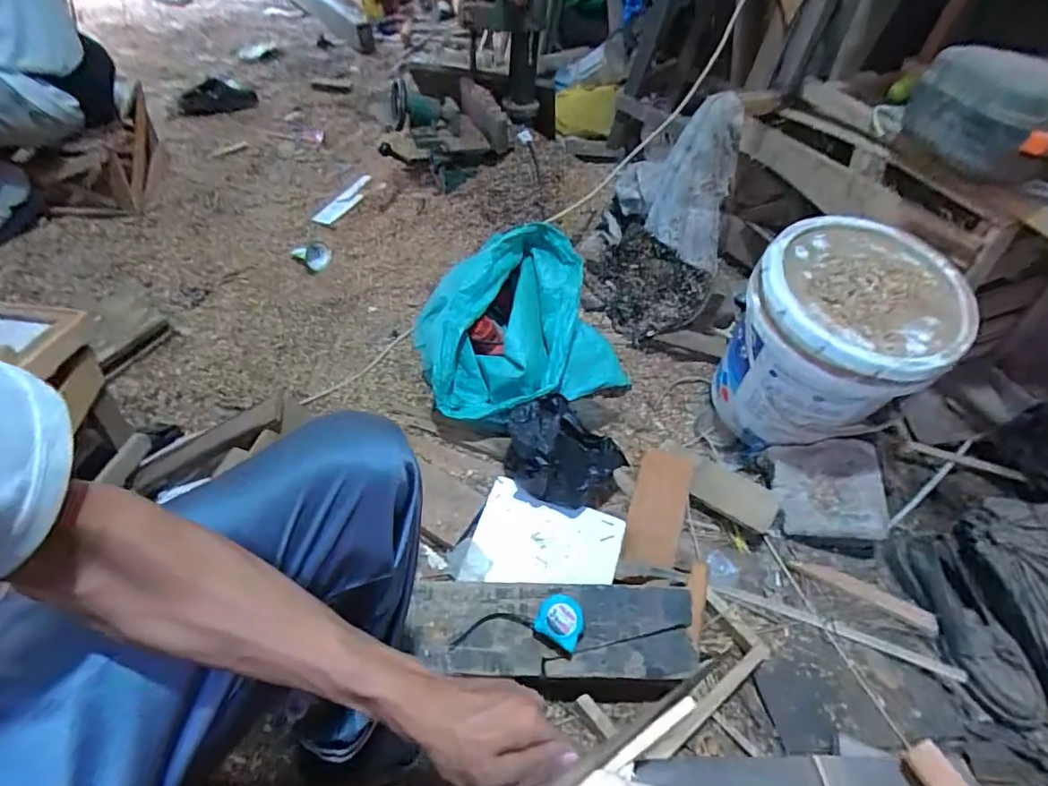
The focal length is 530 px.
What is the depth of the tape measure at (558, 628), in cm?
68.9
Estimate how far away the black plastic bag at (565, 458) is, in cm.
88.2
